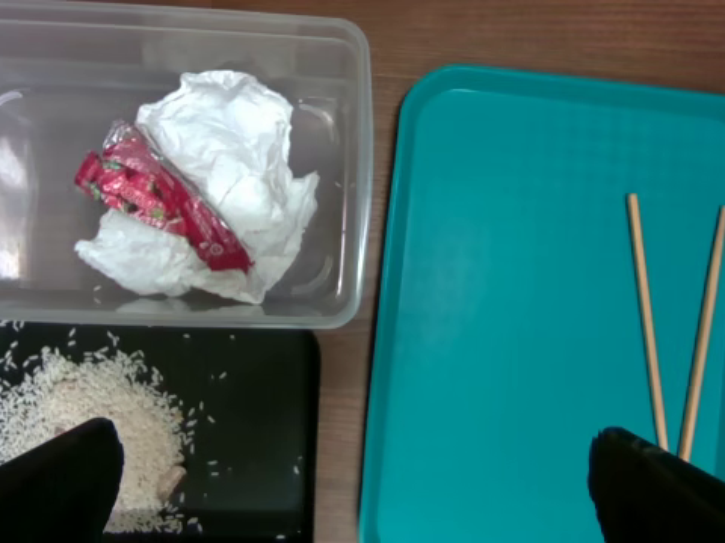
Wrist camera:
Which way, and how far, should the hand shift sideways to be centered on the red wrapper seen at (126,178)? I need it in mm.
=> left 164 mm
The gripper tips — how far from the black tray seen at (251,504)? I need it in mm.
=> 333 mm
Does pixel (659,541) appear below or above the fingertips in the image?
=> below
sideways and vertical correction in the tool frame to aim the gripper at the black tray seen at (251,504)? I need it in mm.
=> left 83 mm / down 259 mm
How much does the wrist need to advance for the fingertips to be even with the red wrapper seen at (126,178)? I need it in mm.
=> 269 mm
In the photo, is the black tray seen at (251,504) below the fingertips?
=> yes
